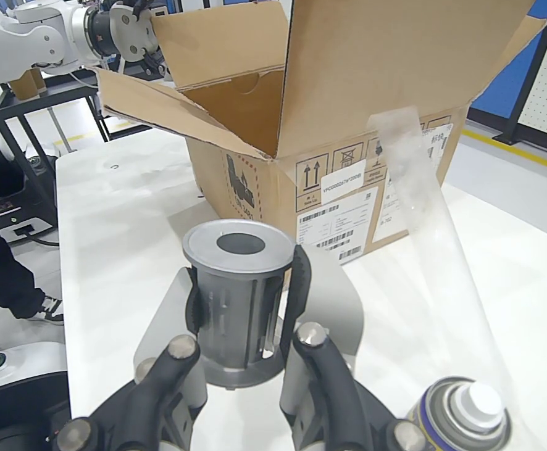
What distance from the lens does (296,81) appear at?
196 millimetres

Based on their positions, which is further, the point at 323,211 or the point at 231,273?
the point at 323,211

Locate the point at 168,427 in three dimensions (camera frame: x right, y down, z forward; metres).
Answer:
(-0.025, 0.047, 0.063)

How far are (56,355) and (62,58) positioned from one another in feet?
1.978

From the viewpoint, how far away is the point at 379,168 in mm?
306

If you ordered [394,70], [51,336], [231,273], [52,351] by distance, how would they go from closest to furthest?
[231,273], [394,70], [52,351], [51,336]

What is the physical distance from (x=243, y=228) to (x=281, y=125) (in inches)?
4.47

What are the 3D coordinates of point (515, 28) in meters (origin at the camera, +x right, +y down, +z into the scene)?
(0.199, -0.163, 0.254)

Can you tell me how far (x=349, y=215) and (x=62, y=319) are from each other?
120.1cm

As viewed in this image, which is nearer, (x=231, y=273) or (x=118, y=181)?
(x=231, y=273)

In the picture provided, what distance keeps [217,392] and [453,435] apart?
0.189 metres

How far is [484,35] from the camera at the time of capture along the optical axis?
245 millimetres

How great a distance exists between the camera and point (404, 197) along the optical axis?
268mm

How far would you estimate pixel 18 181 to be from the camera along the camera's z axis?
1.392m

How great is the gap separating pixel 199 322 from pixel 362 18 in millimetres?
194

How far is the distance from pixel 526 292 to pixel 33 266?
5.824 feet

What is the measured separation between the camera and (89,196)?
545mm

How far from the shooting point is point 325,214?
305mm

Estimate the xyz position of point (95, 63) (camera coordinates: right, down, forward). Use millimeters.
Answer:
(-294, -264, 489)

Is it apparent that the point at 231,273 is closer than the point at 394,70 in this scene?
Yes

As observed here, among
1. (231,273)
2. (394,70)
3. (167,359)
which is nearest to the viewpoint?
(167,359)

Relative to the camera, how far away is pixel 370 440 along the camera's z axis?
59 mm

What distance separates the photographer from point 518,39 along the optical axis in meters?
0.305
